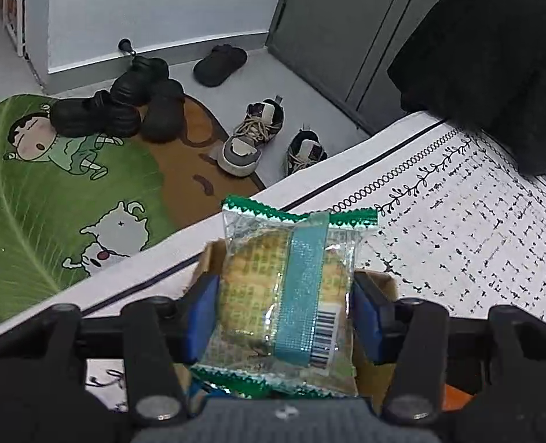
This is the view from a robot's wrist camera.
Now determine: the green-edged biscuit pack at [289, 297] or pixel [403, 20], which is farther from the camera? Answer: pixel [403, 20]
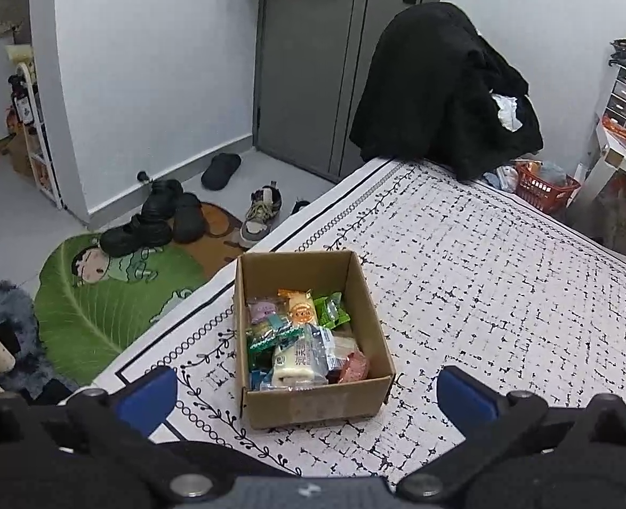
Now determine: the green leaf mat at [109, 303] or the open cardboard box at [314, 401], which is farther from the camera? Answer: the green leaf mat
